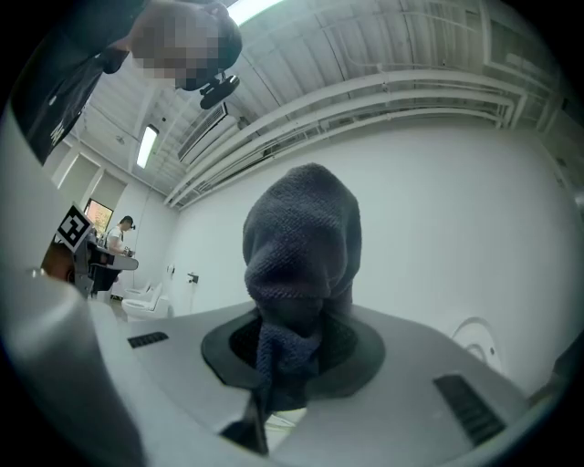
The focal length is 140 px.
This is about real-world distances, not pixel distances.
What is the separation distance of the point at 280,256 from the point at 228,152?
1.961 metres

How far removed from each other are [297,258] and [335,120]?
1.590 m

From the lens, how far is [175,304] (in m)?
1.582

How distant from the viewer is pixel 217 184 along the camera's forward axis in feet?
6.571

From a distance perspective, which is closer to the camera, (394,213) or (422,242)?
(422,242)

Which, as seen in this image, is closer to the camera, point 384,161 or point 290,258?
point 290,258

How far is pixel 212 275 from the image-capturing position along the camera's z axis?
1.341 m

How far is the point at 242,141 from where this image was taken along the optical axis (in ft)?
4.563

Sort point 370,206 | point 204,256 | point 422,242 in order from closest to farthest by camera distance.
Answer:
point 422,242 < point 370,206 < point 204,256

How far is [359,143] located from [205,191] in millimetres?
2463

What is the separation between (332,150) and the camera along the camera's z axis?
1.195m

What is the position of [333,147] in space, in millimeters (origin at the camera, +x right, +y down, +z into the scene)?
(368, -810, 1201)

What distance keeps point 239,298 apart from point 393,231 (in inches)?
48.83

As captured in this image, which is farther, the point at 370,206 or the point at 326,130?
the point at 326,130

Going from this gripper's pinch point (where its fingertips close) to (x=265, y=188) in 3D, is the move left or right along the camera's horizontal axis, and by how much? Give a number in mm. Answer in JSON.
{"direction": "left", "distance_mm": 314}

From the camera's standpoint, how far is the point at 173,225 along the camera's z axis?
285.9 centimetres

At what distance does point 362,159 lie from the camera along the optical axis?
99.4 centimetres

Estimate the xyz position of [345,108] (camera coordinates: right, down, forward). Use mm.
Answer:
(411, -1014, 882)

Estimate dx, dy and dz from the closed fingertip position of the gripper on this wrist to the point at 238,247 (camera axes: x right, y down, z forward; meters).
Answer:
(-0.550, 0.116, 1.178)

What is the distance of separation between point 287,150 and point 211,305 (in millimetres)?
1814

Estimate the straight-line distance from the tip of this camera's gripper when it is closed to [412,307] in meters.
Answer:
0.800

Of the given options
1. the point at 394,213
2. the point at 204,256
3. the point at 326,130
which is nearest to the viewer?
the point at 394,213

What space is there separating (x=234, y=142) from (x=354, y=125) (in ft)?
4.089

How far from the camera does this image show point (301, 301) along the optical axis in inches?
2.74

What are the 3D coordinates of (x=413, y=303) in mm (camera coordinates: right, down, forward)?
(598, 370, 522)

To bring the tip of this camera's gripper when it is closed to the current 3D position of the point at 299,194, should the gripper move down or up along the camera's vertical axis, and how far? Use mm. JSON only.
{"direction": "up", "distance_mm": 74}

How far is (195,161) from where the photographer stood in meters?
1.671
